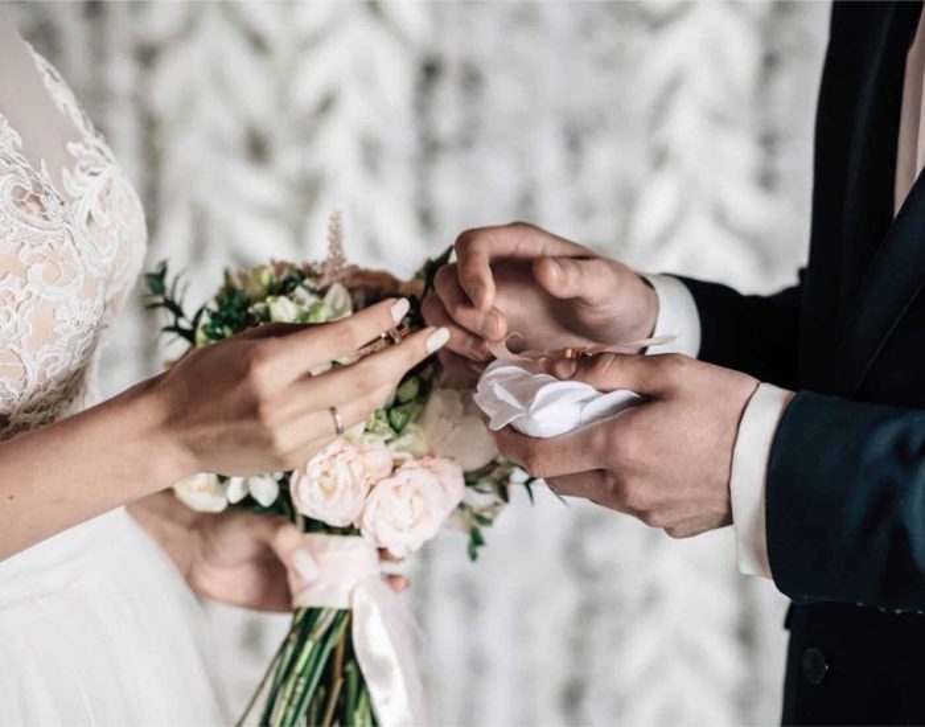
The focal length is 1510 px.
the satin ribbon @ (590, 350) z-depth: 88.4 centimeters
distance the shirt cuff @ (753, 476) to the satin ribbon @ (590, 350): 13.6 centimeters
